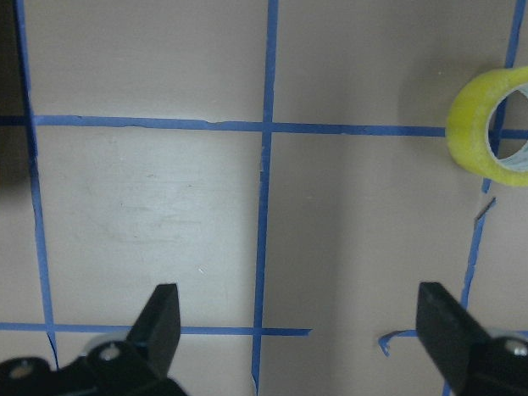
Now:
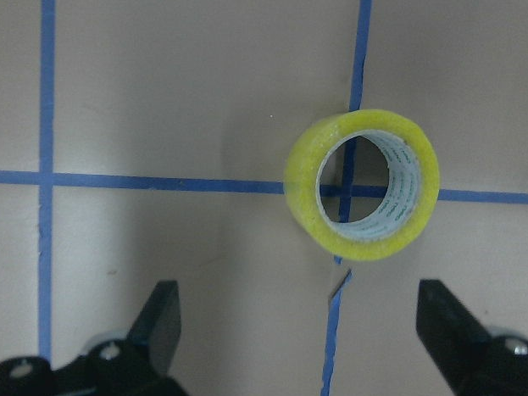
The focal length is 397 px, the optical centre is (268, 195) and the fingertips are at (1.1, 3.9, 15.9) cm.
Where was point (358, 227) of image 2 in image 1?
[509, 162]
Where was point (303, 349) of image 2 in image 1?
[450, 258]
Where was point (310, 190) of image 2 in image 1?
[481, 131]
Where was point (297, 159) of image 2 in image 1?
[469, 107]
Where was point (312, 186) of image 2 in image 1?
[483, 129]
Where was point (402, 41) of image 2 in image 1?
out of view
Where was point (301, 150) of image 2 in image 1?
[474, 100]
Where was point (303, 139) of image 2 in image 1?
[471, 91]
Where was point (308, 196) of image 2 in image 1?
[480, 136]
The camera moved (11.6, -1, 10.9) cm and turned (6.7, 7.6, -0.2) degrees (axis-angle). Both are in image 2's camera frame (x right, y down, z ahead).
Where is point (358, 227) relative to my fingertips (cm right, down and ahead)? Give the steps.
In image 1: (509, 162)
Lens distortion: small
Corrected for the turn = (509, 162) rotated by (-6.7, -7.6, 0.2) degrees = (441, 210)
Disparity in x = 441 - 358 = 83 px
Pixels from centre = 441 - 268 = 173 px
Depth = (focal length · move right - pixels from centre · move ahead) / disparity = (397 · 11.6 - 173 · 10.9) / 83 = (4605.2 - 1885.7) / 83 = 2719.5 / 83 = 32.8 cm
Right of the camera = (x - centre x) · depth / focal length = (358 - 268) · 32.8 / 397 = 7.4 cm
Down from the camera = (y - centre y) · depth / focal length = (227 - 195) · 32.8 / 397 = 2.6 cm
From the fingertips = (right, down, depth) - fingertips = (7.4, 2.6, 32.8) - (1.1, 3.9, 15.9) = (6.3, -1.3, 16.9) cm
Between the fingers? no
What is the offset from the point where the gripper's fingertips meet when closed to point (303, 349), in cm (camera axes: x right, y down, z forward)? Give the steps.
In image 1: (450, 258)
Lens distortion: small
Corrected for the turn = (450, 258) rotated by (-6.7, -7.6, 0.2) degrees = (393, 303)
Disparity in x = 393 - 303 = 90 px
Pixels from centre = 393 - 268 = 125 px
Depth = (focal length · move right - pixels from centre · move ahead) / disparity = (397 · 11.6 - 125 · 10.9) / 90 = (4605.2 - 1362.5) / 90 = 3242.7 / 90 = 36.0 cm
Right of the camera = (x - centre x) · depth / focal length = (303 - 268) · 36.0 / 397 = 3.2 cm
Down from the camera = (y - centre y) · depth / focal length = (349 - 195) · 36.0 / 397 = 14.0 cm
From the fingertips = (right, down, depth) - fingertips = (3.2, 14.0, 36.0) - (1.1, 3.9, 15.9) = (2.1, 10.1, 20.1) cm
Between the fingers? no
